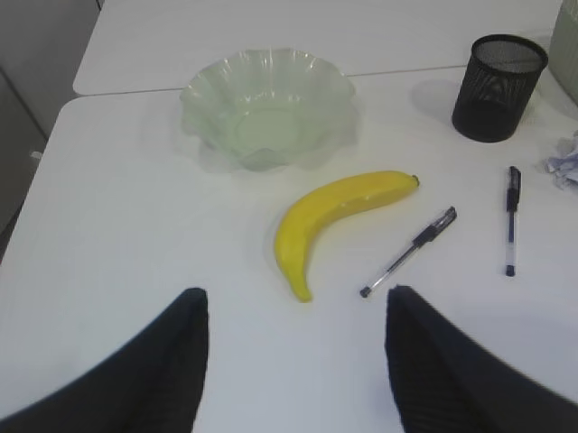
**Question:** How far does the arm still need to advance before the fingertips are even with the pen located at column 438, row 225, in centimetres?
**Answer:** 33.4 cm.

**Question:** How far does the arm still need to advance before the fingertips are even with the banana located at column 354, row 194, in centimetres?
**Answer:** 34.4 cm.

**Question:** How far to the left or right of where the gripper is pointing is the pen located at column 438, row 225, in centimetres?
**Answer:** Right: 15.4 cm.

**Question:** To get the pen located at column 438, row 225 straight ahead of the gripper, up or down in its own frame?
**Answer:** Down.

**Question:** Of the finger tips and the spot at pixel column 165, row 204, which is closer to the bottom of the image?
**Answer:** The finger tips.

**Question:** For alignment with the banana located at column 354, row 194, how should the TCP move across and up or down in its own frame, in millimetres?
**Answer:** Right: 65 mm, down: 90 mm.

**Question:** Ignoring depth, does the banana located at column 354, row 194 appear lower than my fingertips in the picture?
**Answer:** No.

